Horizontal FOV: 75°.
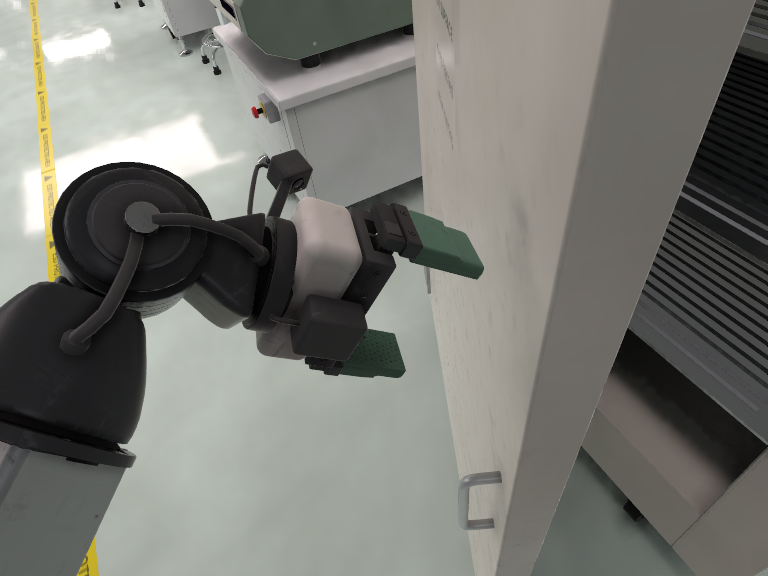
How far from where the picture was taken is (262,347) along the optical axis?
1.023 feet

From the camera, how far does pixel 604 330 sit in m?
0.290

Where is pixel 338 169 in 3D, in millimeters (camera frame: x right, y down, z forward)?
(-166, -432, 1829)

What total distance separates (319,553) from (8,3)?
6.388 m

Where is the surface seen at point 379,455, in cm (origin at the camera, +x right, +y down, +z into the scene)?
(-1.2, 46.1, 138.1)

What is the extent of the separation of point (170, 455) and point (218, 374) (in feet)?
0.926

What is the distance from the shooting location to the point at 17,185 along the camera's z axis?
2589 mm

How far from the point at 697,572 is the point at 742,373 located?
18.02 inches

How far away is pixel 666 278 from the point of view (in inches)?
38.98

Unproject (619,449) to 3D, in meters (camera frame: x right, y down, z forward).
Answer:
(0.503, 0.345, 1.072)

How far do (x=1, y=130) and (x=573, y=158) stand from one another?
3.841 metres

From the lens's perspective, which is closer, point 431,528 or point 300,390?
point 431,528

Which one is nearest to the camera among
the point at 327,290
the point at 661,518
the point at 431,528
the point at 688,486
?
the point at 327,290

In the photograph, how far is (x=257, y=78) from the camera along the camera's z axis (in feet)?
5.524

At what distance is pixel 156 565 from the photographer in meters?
1.247

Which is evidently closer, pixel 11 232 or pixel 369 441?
pixel 369 441

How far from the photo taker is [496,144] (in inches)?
14.19

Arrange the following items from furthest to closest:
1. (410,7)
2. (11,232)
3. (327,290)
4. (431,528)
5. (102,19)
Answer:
(102,19) > (11,232) > (410,7) > (431,528) > (327,290)

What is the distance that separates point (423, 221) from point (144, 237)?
0.524 feet

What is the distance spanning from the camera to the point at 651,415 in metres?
1.062

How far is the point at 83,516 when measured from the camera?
0.227m

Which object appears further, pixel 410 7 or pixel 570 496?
pixel 410 7

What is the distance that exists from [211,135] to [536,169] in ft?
9.113
